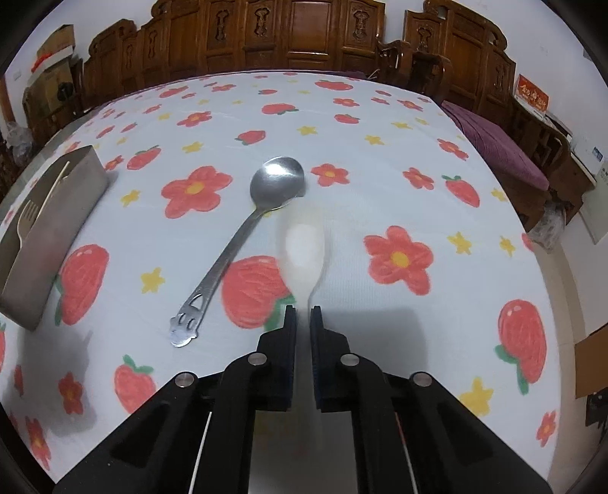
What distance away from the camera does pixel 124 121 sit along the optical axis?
1.047 ft

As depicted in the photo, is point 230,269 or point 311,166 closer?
point 230,269

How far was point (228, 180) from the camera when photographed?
196 mm

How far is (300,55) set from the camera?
819mm

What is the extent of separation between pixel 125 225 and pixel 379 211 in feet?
0.727

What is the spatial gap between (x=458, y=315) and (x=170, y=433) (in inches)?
6.68

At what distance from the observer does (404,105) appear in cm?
35.3

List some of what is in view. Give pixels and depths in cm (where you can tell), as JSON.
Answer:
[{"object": "white spoon", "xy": [304, 247], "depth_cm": 14.9}, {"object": "metal spoon", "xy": [243, 236], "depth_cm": 16.1}, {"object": "purple cushioned bench", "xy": [494, 148]}]

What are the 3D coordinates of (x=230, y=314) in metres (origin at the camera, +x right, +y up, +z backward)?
(-0.042, -0.034, -0.130)

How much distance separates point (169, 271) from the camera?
0.143 meters

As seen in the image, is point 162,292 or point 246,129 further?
point 246,129

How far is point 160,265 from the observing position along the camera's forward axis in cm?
14.5

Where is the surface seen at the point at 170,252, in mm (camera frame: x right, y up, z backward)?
(-96, 2, -151)

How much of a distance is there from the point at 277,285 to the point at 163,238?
9.9cm

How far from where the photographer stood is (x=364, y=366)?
2.92 inches

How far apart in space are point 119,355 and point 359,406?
0.145m

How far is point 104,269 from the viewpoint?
0.140m

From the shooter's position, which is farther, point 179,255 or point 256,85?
point 256,85
